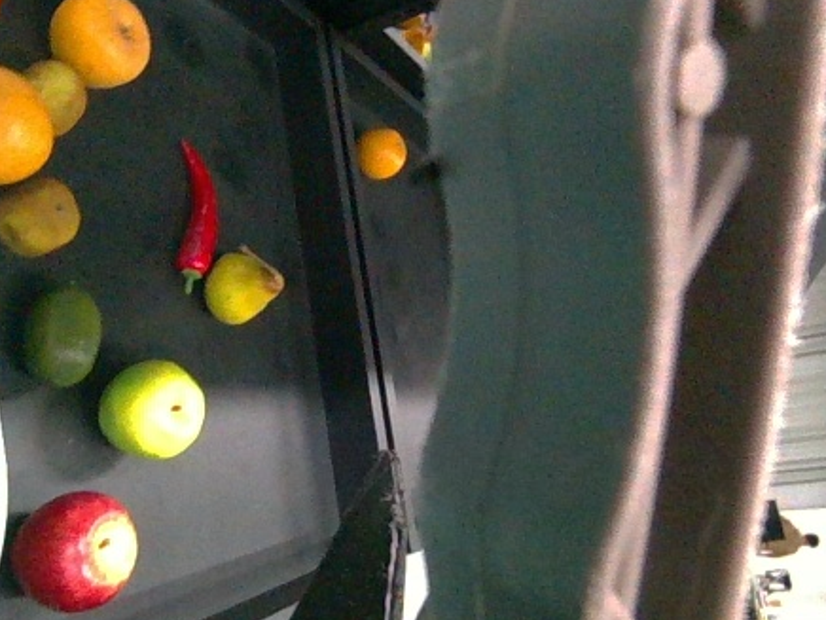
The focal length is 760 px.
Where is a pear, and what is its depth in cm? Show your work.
Location: (241, 283)
Opposite edges: (212, 312), (262, 262)
Apparent size = sqrt((262 - 212)**2 + (312 - 262)**2) = 71 px
Actual size ~ 6.8 cm
Distance = focal length * actual size / apparent size = 760 * 6.8 / 71 = 72.8 cm
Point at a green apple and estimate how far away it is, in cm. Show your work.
Location: (152, 406)
Opposite edges: (99, 409), (203, 409)
Apparent size = 203 - 99 = 104 px
Actual size ~ 7.9 cm
Distance = focal length * actual size / apparent size = 760 * 7.9 / 104 = 57.7 cm
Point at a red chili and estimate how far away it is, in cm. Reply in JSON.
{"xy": [194, 256], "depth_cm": 71.9}
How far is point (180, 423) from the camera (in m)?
0.585
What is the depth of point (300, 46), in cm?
98.7
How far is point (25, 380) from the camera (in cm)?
54.2
